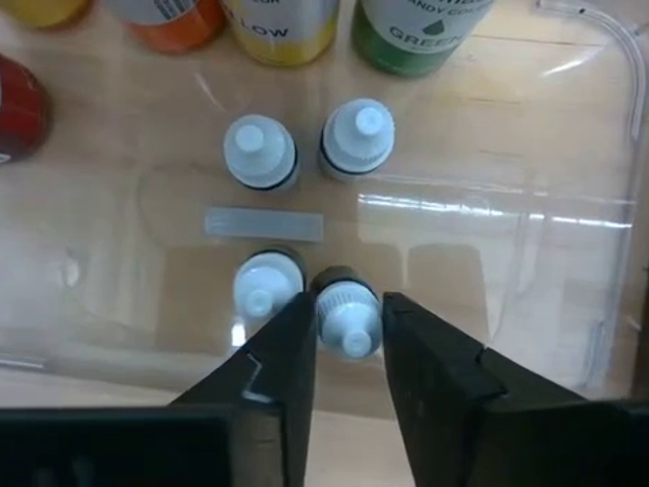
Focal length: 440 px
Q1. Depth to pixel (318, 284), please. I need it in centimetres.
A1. 14.1

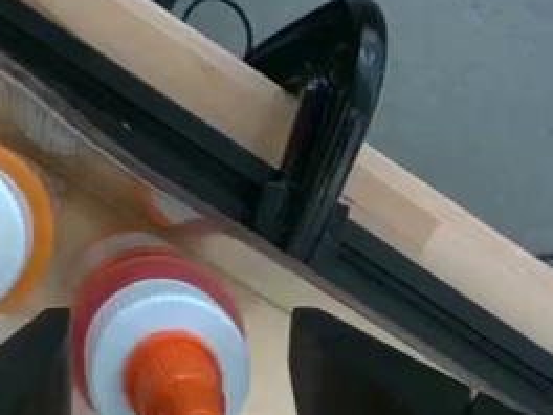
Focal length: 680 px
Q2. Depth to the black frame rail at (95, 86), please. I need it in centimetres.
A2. 18.4

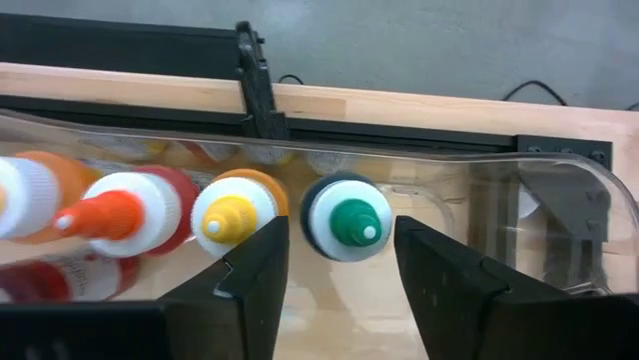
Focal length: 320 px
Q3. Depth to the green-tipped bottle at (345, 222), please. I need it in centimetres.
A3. 9.7

